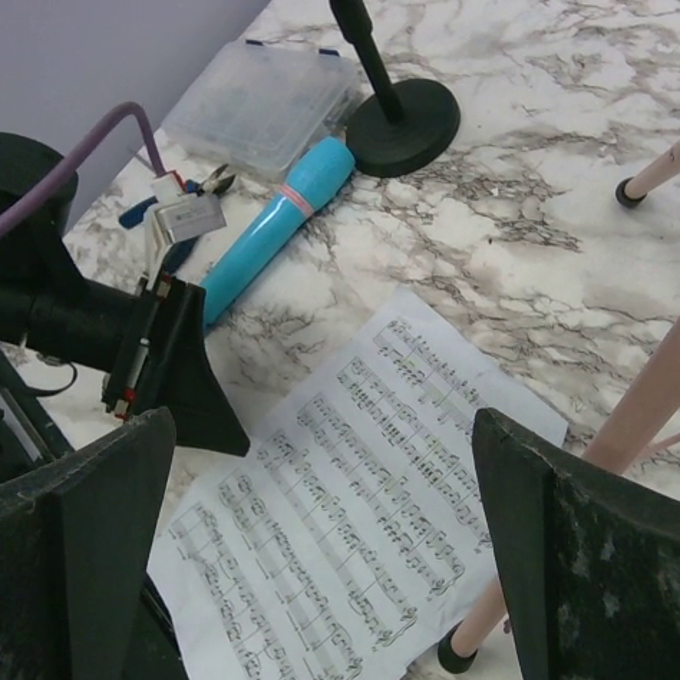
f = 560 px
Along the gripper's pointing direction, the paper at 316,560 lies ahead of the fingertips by 6 centimetres.
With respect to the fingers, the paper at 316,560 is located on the left.
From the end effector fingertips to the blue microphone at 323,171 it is 39 centimetres.
